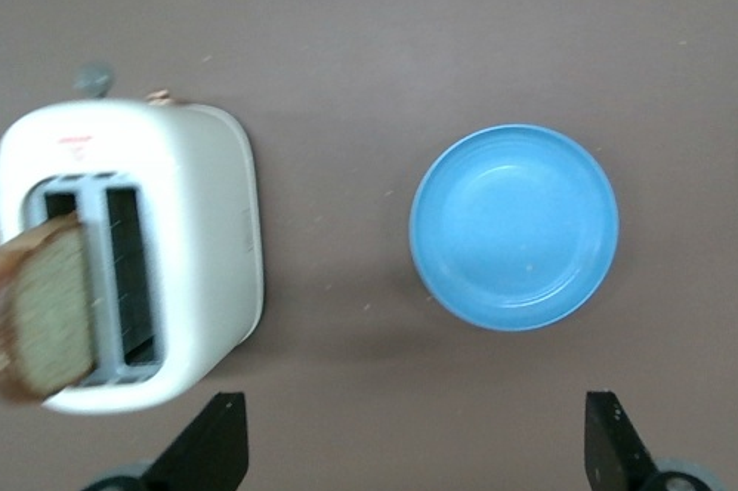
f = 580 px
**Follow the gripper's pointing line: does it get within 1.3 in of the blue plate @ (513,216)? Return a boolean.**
False

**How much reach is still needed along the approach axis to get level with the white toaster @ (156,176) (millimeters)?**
233 mm

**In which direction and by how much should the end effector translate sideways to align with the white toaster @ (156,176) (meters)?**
Left: 0.196 m

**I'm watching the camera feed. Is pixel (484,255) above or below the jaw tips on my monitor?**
Above

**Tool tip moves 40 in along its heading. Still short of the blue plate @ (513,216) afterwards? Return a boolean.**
False

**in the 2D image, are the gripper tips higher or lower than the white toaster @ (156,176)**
Lower

